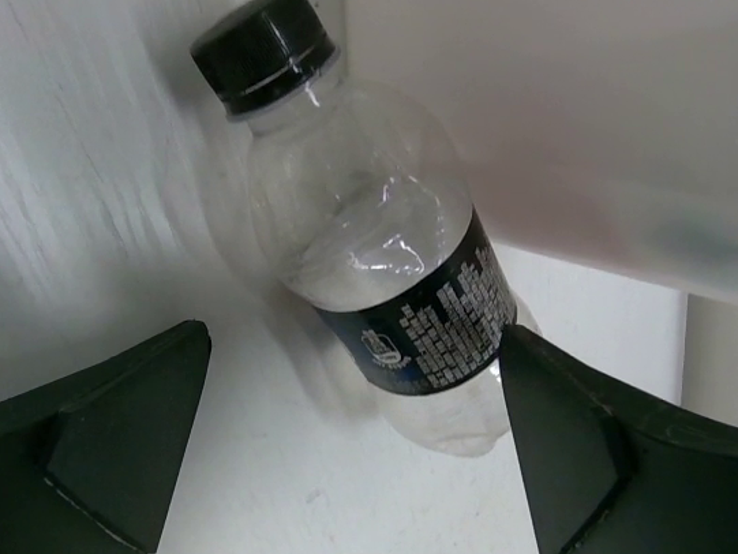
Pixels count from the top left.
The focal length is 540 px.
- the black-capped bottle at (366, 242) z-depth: 12.6 centimeters
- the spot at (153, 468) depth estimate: 11.7 centimeters
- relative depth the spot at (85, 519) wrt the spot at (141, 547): -2.1 centimeters
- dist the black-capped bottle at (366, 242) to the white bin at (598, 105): 6.0 centimeters
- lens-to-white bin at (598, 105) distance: 11.8 centimeters
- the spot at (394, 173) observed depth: 12.6 centimeters
